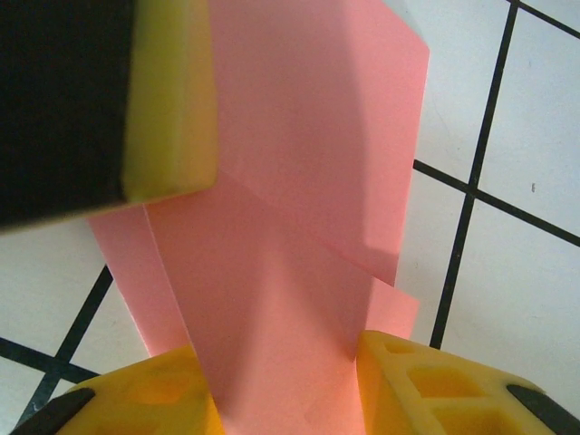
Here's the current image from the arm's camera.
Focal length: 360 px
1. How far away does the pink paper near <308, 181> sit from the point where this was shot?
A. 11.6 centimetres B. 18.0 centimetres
A. 11.6 centimetres
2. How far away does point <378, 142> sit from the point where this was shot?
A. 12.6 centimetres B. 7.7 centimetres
A. 12.6 centimetres
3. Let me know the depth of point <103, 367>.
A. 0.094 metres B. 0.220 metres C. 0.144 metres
A. 0.094 metres
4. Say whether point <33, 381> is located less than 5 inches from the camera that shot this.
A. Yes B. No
A. Yes
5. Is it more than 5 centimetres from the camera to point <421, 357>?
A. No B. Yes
B. Yes
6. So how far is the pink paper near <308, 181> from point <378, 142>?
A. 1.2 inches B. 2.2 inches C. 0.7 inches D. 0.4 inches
A. 1.2 inches
